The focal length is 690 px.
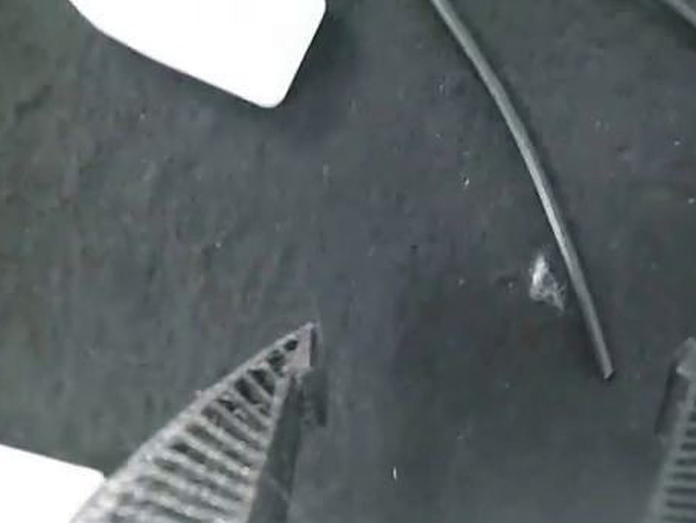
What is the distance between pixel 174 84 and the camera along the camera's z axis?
16.5 cm

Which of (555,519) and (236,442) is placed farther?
(555,519)

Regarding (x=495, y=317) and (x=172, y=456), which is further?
(x=495, y=317)

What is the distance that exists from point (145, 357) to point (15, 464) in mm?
35

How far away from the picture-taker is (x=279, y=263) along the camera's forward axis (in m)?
0.161

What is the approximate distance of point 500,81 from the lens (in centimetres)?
16.3

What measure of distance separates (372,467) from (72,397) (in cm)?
6.9

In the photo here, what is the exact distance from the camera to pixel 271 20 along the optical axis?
14.5 cm

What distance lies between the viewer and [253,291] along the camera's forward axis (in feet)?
0.527

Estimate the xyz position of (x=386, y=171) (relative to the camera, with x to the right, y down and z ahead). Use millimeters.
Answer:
(9, -21, 162)

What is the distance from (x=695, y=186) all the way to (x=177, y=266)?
123mm

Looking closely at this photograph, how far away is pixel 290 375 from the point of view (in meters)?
0.112

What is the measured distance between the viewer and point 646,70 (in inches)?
6.41

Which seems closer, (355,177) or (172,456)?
(172,456)

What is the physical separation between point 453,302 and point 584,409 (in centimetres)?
3.9

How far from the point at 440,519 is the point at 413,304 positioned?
1.91 inches

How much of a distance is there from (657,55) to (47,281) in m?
0.152

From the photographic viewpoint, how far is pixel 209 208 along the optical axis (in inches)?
6.39

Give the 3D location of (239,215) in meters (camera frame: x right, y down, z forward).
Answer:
(-0.025, -0.011, 0.162)

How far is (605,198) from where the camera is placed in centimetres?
16.0

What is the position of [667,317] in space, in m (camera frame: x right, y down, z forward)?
(0.075, 0.013, 0.158)
